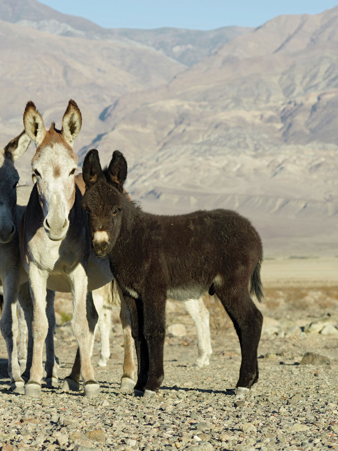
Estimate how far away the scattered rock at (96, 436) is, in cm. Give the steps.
Opposite edges: (86, 437), (105, 435)
Physical size ≈ 17.7 cm
Size in pixels = √((105 - 86)² + (437 - 435)²) = 19 px
Focal length ≈ 630 px
Depth = focal length · physical size / size in pixels = 630 · 17.7 / 19 = 586.9 cm
